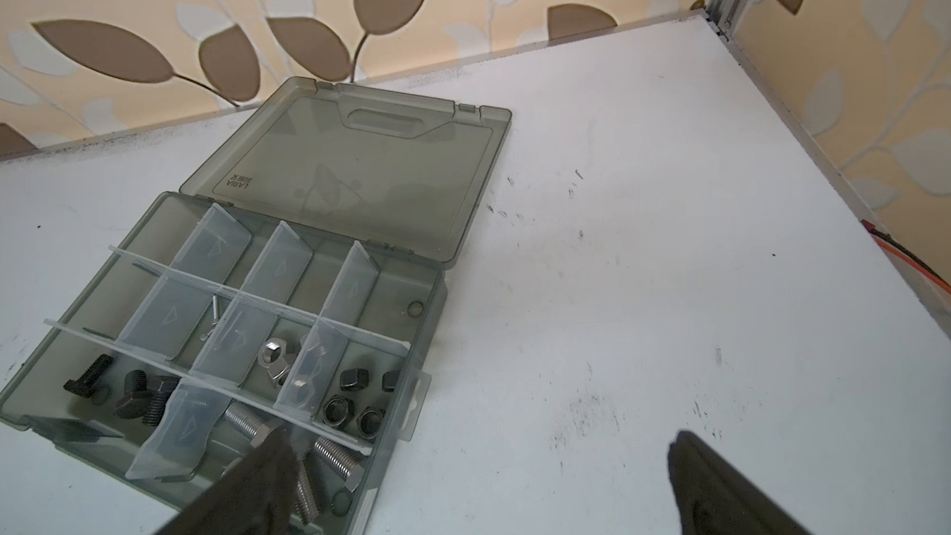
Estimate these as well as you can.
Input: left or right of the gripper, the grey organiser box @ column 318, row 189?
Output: left
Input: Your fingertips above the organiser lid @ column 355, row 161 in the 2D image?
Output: no
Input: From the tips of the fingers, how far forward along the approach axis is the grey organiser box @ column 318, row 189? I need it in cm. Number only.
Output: 32.0
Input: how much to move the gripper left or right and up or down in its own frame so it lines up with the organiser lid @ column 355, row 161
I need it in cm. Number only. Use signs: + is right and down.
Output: (-13.7, 3.1)
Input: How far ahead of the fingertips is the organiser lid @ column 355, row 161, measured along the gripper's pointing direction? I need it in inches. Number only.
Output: 13.8
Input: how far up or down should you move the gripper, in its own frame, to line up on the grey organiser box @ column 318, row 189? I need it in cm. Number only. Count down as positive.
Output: 5.1
